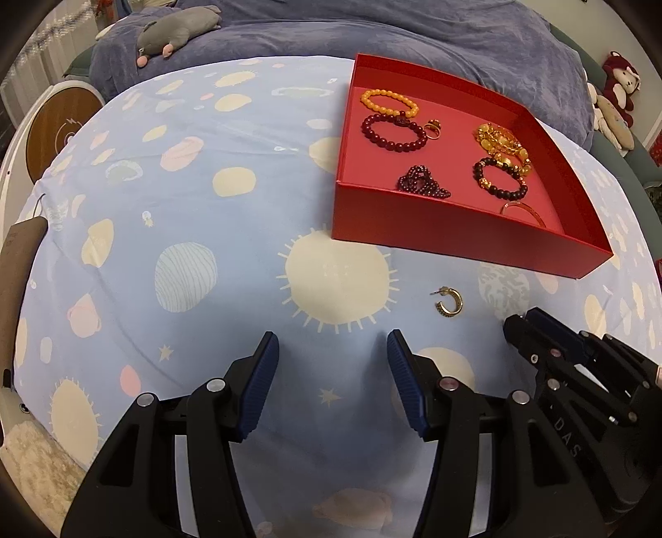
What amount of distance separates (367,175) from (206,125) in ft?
0.591

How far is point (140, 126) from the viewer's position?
0.223 meters

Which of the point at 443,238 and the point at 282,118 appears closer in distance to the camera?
the point at 443,238

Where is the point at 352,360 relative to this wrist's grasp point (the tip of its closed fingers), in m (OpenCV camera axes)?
(0.011, 0.012, -0.006)

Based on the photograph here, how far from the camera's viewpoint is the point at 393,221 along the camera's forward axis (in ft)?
0.433

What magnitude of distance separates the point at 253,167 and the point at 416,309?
0.156 meters

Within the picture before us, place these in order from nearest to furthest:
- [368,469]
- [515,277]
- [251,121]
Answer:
[368,469] → [515,277] → [251,121]

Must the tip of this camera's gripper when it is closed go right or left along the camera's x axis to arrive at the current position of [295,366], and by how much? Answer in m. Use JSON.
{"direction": "left", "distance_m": 0.018}

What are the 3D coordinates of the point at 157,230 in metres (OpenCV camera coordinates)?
(-0.126, -0.028, 0.152)

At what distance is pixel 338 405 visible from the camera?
0.114 meters

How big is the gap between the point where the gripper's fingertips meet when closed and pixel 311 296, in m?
0.024

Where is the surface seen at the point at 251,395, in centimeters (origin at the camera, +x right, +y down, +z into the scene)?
(-2.8, 4.4, 7.9)

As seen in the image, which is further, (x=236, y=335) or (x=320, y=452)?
(x=236, y=335)

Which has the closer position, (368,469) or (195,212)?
(368,469)

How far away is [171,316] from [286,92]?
10.67 inches

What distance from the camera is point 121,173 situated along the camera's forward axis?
0.591 feet

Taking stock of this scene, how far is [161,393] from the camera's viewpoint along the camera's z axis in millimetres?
106

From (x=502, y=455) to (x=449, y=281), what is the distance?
0.114m

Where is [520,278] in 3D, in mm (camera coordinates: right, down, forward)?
(141, 7, 152)

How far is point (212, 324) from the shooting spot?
0.128m

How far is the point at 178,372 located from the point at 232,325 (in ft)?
0.141

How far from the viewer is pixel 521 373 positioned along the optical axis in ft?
0.397

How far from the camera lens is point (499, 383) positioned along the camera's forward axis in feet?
0.391

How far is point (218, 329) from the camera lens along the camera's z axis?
12.7 centimetres

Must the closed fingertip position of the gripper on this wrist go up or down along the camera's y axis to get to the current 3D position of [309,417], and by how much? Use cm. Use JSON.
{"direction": "down", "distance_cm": 3.9}

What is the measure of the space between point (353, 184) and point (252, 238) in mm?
74

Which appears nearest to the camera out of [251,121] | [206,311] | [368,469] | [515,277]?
[368,469]
